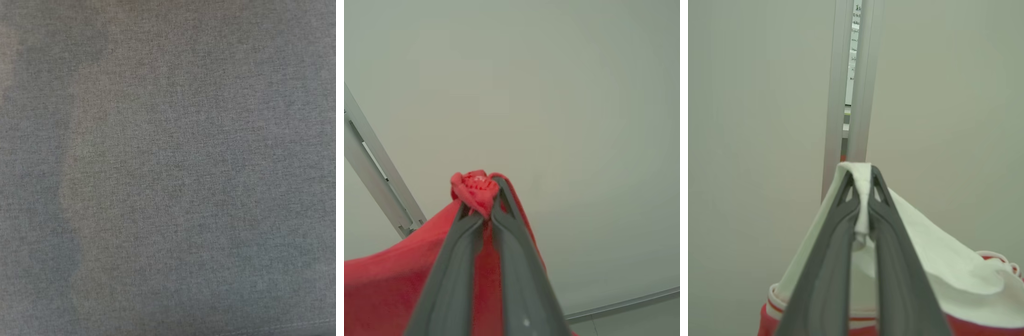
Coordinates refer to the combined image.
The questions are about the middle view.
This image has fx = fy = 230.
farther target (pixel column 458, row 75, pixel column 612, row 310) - Pixel column 612, row 310.
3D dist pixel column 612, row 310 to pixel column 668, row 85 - 52 centimetres.
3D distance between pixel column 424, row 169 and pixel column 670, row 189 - 49 centimetres.
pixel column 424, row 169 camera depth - 43 centimetres.
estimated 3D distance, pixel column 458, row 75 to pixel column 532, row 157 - 20 centimetres.
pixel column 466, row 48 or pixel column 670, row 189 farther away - Pixel column 670, row 189.
